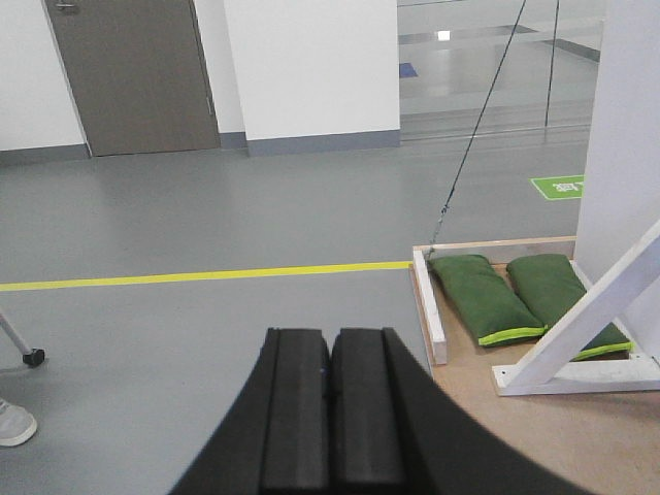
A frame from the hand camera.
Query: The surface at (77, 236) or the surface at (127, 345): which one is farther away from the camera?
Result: surface at (77, 236)
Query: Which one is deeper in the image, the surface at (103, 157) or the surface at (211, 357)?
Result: surface at (103, 157)
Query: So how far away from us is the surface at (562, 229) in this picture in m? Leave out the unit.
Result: 2.06
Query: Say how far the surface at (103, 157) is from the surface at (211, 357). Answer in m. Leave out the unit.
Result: 2.53
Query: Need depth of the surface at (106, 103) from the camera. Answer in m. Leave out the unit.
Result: 3.39
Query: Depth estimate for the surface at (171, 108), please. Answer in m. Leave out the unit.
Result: 3.39
